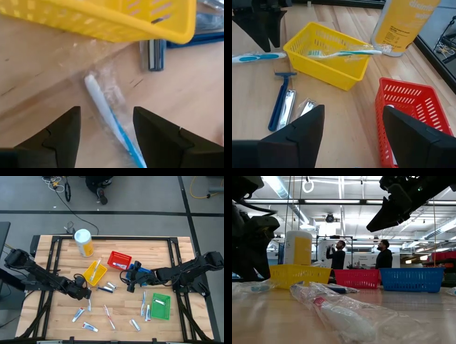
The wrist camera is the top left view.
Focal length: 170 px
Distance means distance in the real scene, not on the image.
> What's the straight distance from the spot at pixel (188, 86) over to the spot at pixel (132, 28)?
115 millimeters.
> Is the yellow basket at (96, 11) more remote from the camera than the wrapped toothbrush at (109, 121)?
No.
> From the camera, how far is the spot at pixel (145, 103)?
143 millimeters.
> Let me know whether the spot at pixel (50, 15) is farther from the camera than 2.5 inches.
Yes.
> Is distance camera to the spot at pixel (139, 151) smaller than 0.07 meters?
No.
